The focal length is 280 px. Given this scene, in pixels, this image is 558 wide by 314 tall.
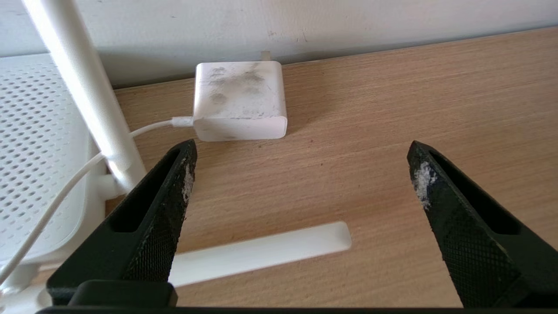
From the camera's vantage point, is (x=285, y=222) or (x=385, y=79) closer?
(x=285, y=222)

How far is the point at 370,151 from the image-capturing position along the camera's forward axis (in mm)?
226

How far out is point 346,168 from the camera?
218mm

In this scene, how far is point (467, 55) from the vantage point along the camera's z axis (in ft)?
0.915

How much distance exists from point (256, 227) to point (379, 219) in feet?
0.283

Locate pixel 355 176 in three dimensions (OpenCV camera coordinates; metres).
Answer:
(0.058, 0.012, 0.215)

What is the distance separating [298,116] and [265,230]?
0.102m

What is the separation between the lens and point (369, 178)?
21.5cm

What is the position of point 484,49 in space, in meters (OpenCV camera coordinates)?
(0.210, -0.113, 0.283)

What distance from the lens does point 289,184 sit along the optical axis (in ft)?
0.690

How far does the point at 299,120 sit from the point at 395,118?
8.2cm

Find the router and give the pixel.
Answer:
(39,148)

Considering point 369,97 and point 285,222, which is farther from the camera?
point 369,97

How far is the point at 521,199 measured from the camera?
21.0cm

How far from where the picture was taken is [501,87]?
0.856 ft

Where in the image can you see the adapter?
[240,101]

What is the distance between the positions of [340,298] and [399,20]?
262 mm

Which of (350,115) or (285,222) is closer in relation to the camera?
(285,222)

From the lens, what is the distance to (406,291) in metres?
0.177
